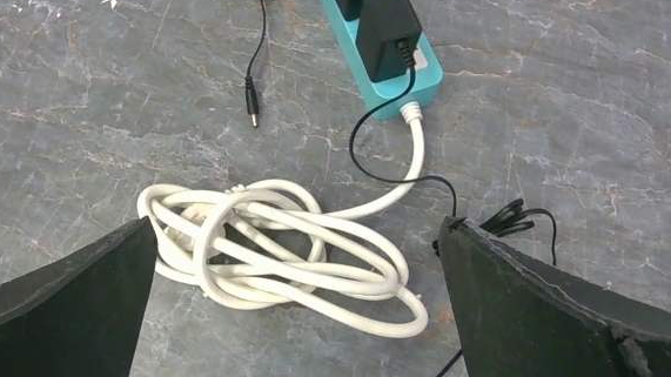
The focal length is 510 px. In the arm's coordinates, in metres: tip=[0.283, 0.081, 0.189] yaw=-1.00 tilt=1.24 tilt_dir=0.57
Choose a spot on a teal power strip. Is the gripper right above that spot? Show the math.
Teal power strip: at (382, 91)
Going straight down, the gripper lands at: (297, 290)
Gap right in the image ~ 0.054 m
Gap up in the image ~ 0.129 m
Image right, in the arm's axes = (cos(yaw), sin(yaw)) = (cos(-1.00), sin(-1.00)) = (0.540, -0.841)
Image up, in the arm's axes = (-sin(yaw), cos(yaw)) = (0.841, 0.540)
Move = gap right * image right + gap up * image up = 0.054 * (0.540, -0.841) + 0.129 * (0.841, 0.540) = (0.138, 0.024) m
Target = tip + move = (0.283, 0.081) + (0.138, 0.024) = (0.421, 0.105) m
Length of the move = sqrt(0.138**2 + 0.024**2) = 0.140 m
Lined up (within 0.02 m)? 0.140 >= 0.02, so no
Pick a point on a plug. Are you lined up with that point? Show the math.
Plug: at (389, 29)
Going straight down, the gripper lands at: (297, 290)
Gap right in the image ~ 0.051 m
Gap up in the image ~ 0.141 m
Image right, in the arm's axes = (cos(yaw), sin(yaw)) = (cos(-1.00), sin(-1.00)) = (0.540, -0.841)
Image up, in the arm's axes = (-sin(yaw), cos(yaw)) = (0.841, 0.540)
Move = gap right * image right + gap up * image up = 0.051 * (0.540, -0.841) + 0.141 * (0.841, 0.540) = (0.146, 0.033) m
Target = tip + move = (0.283, 0.081) + (0.146, 0.033) = (0.429, 0.114) m
Length of the move = sqrt(0.146**2 + 0.033**2) = 0.150 m
Lined up (within 0.02 m)? 0.150 >= 0.02, so no
